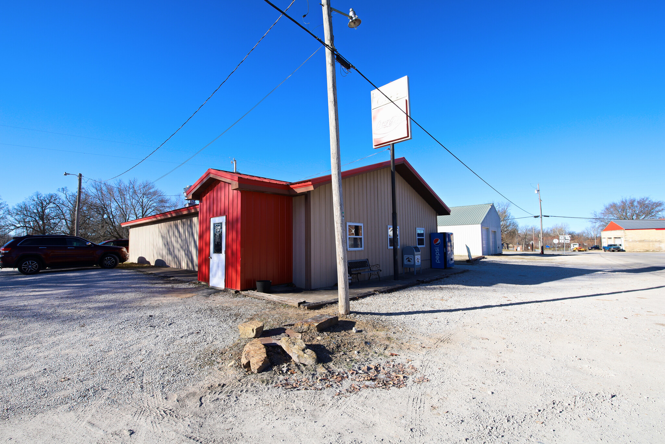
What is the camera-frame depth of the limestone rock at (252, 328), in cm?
460.2
